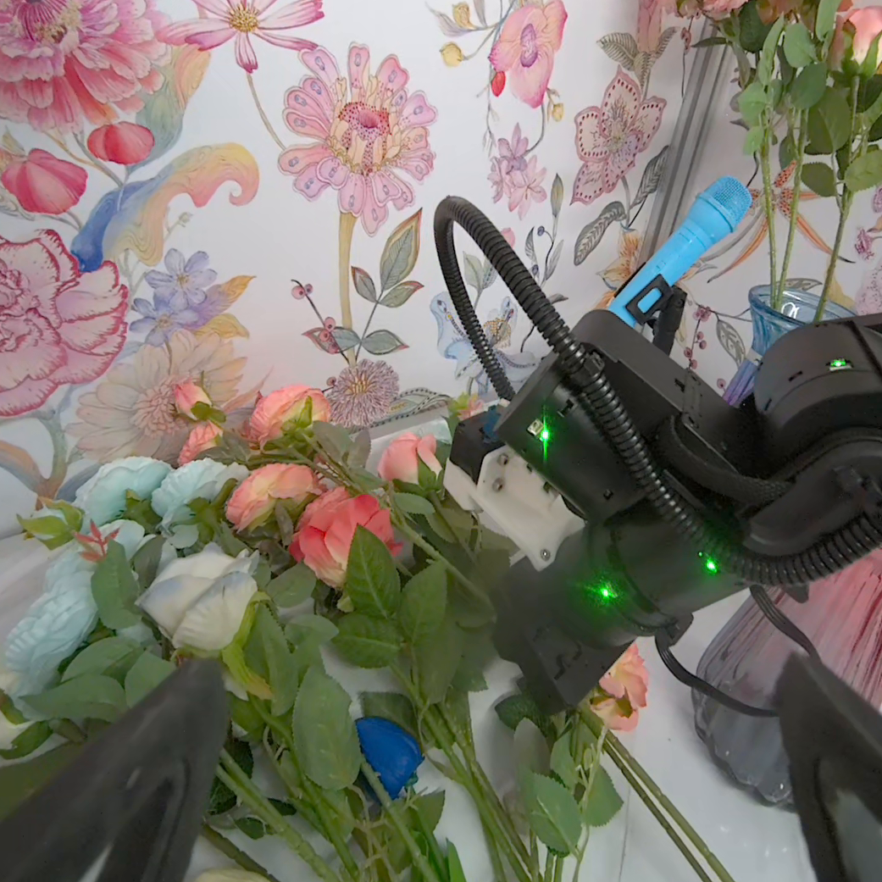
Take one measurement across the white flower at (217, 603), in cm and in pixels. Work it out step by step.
Actual size ≈ 5.0 cm
Edge pixels: (179, 560), (239, 627)
Size in pixels = sqrt((239 - 179)^2 + (627 - 560)^2) = 90 px
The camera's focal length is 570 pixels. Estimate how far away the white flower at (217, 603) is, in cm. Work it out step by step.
Distance from the camera = focal length * actual size / size in pixels = 570 * 5.0 / 90 = 31.7 cm
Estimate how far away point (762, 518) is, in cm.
20.1
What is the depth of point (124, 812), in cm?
7.2
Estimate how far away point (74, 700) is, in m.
0.29
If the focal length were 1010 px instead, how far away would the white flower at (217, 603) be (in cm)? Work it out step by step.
Distance from the camera = focal length * actual size / size in pixels = 1010 * 5.0 / 90 = 56.1 cm
